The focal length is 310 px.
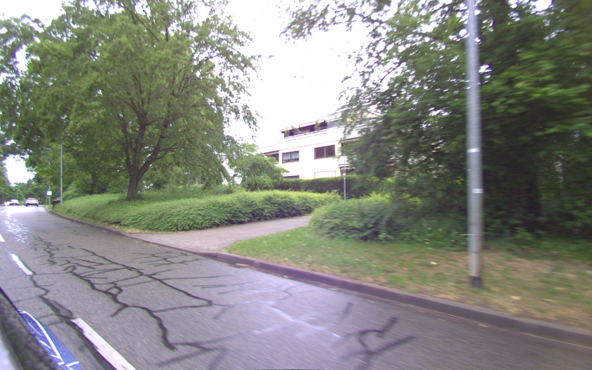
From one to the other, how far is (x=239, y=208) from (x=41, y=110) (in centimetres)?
1051

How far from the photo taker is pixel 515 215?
6385 mm

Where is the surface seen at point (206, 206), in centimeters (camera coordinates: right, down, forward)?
(-378, 98, 1362)

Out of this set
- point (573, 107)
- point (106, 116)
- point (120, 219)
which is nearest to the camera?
point (573, 107)

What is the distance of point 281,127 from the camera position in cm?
4112

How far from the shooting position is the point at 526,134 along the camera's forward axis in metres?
5.28

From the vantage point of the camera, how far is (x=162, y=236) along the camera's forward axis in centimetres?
1166

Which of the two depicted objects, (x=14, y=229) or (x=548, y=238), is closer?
(x=548, y=238)

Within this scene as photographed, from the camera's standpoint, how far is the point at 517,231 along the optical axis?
6456 millimetres

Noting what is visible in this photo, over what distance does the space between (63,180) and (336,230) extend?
102 feet

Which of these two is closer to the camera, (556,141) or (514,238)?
(556,141)

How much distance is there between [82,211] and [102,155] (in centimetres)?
587

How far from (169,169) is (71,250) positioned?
2062 centimetres

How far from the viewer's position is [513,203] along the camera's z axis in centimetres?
647

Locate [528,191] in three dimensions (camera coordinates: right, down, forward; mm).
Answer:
(4678, 134, 6073)

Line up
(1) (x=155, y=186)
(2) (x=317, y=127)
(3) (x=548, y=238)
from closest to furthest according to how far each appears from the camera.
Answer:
(3) (x=548, y=238) → (1) (x=155, y=186) → (2) (x=317, y=127)

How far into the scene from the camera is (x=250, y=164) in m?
23.0

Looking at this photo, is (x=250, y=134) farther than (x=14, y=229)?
Yes

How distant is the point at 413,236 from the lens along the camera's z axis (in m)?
7.02

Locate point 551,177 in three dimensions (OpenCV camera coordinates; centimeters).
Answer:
(512, -13, 605)

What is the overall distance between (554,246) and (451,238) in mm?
1721

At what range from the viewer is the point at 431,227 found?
7052 millimetres

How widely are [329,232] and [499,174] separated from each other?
4.30 meters
